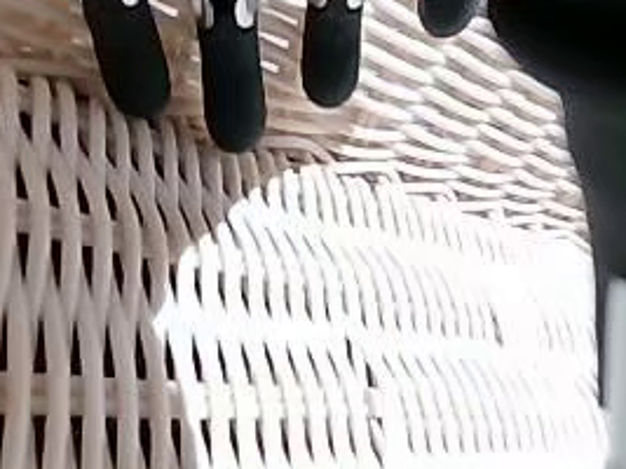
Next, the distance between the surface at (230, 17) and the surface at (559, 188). around 5.8 in
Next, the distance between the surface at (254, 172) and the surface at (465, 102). around 2.5 in
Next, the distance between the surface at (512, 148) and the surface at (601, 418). around 3.3 in
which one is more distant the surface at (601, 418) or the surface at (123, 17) the surface at (601, 418)
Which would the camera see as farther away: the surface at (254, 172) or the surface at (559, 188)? the surface at (559, 188)
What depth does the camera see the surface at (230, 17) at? around 5.3 in
